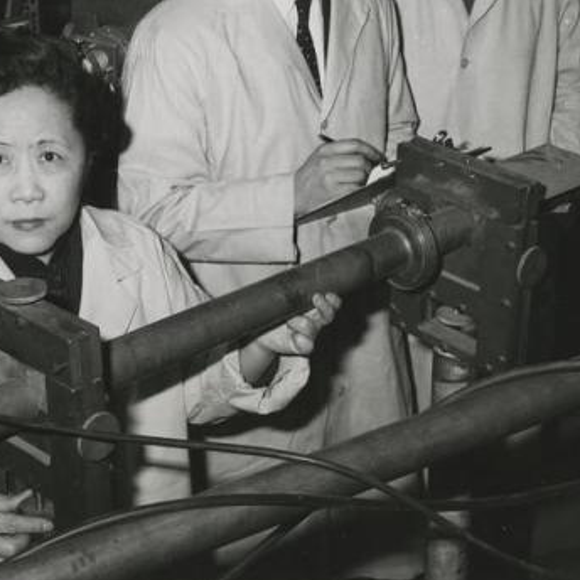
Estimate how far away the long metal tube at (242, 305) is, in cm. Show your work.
Edges: (109, 369), (405, 250)
Real size ≈ 37.6 cm
Size in the image = sqrt((405 - 109)^2 + (369 - 250)^2) = 319 px
Focal length ≈ 1140 px
Depth = focal length * real size / size in the image = 1140 * 37.6 / 319 = 134.4 cm
